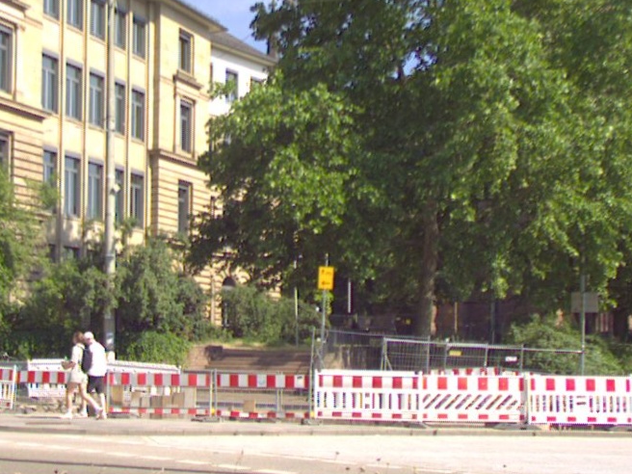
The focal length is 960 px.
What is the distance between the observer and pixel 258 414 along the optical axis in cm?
2264

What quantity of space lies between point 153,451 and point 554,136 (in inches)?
799

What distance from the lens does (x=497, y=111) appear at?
2963 cm

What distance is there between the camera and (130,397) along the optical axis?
79.5 ft

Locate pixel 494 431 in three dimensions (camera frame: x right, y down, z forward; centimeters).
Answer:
(347, 376, 1962)

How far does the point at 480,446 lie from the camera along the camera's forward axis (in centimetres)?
1668

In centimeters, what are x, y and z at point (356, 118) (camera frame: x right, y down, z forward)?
(138, -424, 3697)

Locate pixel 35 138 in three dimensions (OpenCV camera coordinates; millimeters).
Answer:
(-12308, -4243, 41187)

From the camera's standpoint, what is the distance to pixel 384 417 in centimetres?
1980

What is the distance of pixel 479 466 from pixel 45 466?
5.57m

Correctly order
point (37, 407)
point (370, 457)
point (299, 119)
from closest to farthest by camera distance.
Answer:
point (370, 457) → point (37, 407) → point (299, 119)

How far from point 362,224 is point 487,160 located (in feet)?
16.1

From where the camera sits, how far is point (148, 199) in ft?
164

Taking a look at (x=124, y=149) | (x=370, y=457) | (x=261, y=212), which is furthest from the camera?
(x=124, y=149)

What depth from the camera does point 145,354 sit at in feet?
90.6

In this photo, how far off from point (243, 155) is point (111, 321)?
9683 mm

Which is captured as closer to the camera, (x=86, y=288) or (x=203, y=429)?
(x=203, y=429)

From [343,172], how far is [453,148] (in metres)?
4.17

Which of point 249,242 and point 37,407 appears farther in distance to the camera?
point 249,242

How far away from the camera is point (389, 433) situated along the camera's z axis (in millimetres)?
18696

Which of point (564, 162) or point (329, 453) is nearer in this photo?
point (329, 453)

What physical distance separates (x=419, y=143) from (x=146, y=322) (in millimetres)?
13020

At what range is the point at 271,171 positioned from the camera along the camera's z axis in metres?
33.1
